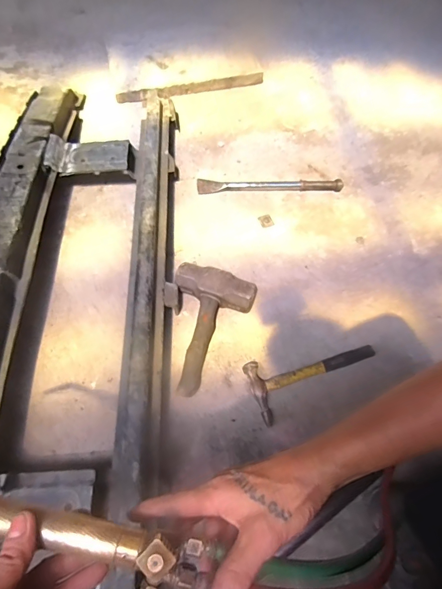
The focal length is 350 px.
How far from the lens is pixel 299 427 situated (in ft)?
2.017

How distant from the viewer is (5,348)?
1.932 ft

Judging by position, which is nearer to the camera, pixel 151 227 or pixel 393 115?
pixel 151 227

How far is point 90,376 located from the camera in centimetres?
64.0

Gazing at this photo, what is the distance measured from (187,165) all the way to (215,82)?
1.094 ft

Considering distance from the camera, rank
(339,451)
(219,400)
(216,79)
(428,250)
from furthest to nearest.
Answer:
(216,79) > (428,250) > (219,400) > (339,451)

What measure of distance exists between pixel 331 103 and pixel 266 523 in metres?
1.124

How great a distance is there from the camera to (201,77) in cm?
102.6

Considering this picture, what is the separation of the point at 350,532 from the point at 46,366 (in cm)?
57.7

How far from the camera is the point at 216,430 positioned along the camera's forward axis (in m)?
0.601

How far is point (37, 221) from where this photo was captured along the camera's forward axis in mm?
706

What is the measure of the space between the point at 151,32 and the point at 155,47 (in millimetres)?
79

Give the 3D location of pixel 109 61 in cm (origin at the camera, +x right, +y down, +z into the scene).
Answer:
(-33.0, -69.0, 104.3)

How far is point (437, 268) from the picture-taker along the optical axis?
30.67 inches

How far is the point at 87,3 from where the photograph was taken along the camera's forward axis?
125.0 centimetres

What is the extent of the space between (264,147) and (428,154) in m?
0.443

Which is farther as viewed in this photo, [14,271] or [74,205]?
[74,205]

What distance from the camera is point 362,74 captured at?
1111 mm

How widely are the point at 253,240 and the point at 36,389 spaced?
1.708ft

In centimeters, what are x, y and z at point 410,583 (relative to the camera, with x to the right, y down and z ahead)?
(25.4, 38.8, 47.3)

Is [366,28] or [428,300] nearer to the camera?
[428,300]

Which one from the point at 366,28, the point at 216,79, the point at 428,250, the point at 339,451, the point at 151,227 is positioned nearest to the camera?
the point at 339,451

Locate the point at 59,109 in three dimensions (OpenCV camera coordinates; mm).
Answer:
(-391, -448, 854)
